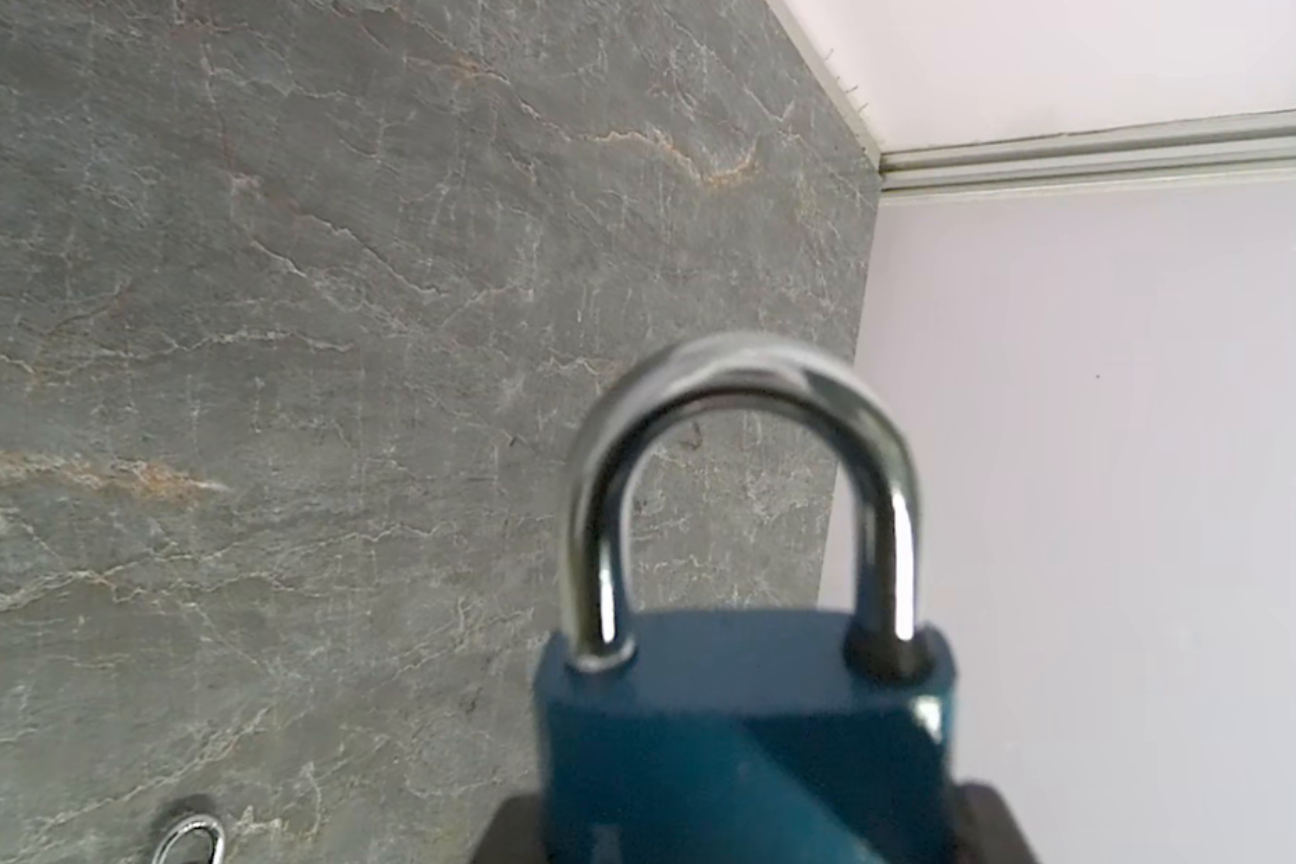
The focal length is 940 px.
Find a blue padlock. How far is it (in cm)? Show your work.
Pixel: (744, 756)
Edge pixels: (537, 682), (953, 691)
Span in the image = √((953 − 537)² + (691 − 682)²) = 416 px
Physical span ≈ 3.6 cm
Distance from the camera = focal length × physical span / span in the image = 940 × 3.6 / 416 = 8.1 cm
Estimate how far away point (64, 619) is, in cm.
29.2
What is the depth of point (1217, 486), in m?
0.69
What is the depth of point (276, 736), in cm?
35.2
